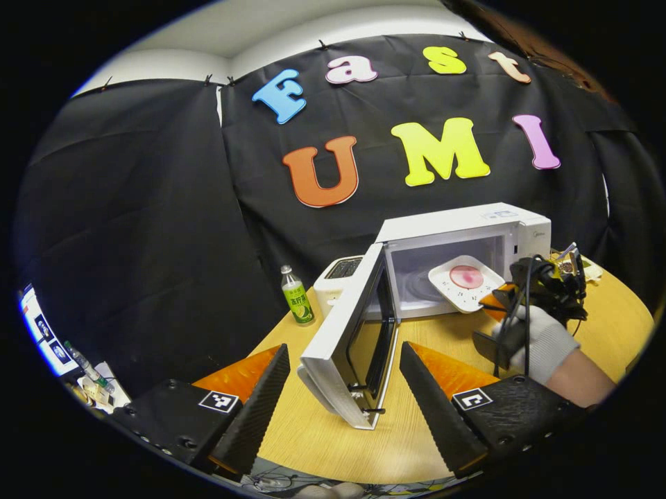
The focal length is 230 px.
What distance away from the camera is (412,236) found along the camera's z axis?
0.42 metres

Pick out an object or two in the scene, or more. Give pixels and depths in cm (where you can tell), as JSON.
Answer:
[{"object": "white toaster", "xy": [338, 278], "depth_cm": 51.6}, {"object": "wooden table", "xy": [416, 418]}, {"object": "green-labelled bottle", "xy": [296, 296], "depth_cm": 56.8}]

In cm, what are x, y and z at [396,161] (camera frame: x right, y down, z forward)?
(23.4, -38.0, 75.6)

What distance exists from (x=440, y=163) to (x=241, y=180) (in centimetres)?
81.2

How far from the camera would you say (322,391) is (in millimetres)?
178

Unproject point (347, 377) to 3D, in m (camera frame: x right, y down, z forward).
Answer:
(0.011, 0.139, 0.180)

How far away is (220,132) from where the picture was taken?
0.77m

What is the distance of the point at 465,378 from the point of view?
79 mm

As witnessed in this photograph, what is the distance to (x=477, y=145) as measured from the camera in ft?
2.10

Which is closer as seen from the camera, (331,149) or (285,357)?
(285,357)

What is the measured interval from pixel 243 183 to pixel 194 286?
0.52 meters

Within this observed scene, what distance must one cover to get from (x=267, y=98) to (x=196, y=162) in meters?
0.44

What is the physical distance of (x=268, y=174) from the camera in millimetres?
835

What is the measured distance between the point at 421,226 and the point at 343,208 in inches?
15.88

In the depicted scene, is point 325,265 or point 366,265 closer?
point 366,265

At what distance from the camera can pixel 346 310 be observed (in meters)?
0.22

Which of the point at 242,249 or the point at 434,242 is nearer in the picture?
the point at 434,242

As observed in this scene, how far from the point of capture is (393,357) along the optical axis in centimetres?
39.2
